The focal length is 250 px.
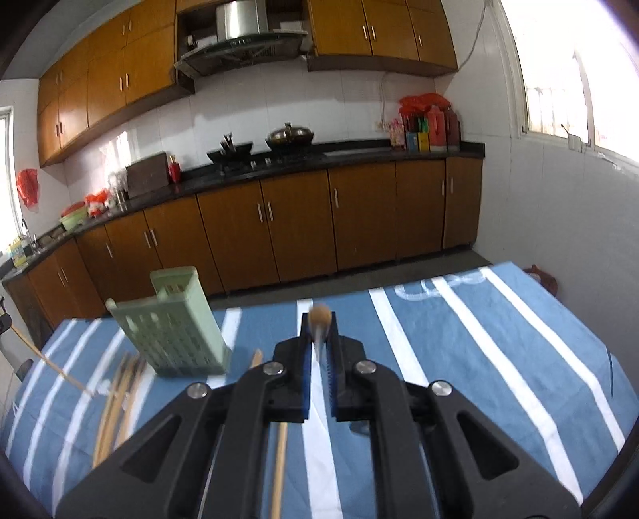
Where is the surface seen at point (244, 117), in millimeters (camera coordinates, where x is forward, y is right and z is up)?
(1568, -563, 1082)

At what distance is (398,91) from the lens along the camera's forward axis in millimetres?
1626

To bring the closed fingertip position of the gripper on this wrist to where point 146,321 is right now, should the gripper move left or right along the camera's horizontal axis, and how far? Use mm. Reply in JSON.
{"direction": "left", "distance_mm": 210}

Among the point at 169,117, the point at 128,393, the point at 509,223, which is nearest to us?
the point at 128,393

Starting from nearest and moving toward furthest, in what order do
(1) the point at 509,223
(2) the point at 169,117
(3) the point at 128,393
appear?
(3) the point at 128,393 < (1) the point at 509,223 < (2) the point at 169,117

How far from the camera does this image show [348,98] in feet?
5.31

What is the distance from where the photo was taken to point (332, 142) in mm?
1759

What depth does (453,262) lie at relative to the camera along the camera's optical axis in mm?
1653

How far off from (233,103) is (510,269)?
1.95m

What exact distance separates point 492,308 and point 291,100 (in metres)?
1.85

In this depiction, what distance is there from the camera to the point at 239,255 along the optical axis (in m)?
1.46

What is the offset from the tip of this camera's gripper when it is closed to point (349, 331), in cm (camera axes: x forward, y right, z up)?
(23.5, 4.6, -7.3)

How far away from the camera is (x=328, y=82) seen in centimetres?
154.1

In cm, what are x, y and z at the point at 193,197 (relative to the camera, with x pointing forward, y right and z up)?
(124.4, -71.4, 36.2)

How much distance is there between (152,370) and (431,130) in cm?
198.3

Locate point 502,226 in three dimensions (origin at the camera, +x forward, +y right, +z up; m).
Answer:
(1.378, 1.310, 0.244)

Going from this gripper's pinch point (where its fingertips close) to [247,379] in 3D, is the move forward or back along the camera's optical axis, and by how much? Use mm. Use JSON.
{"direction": "back", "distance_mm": 61}

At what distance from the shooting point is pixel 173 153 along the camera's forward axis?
1.58 metres

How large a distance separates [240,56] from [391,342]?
181.9 centimetres

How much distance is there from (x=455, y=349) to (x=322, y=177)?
3.949 feet

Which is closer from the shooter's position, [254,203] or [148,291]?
[254,203]

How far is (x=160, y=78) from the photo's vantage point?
100.7cm

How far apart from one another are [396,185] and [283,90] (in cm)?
112.1

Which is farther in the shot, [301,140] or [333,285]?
[333,285]

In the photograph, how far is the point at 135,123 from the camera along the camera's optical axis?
1.38 metres

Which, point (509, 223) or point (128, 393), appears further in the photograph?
point (509, 223)

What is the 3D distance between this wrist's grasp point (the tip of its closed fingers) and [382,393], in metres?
0.07
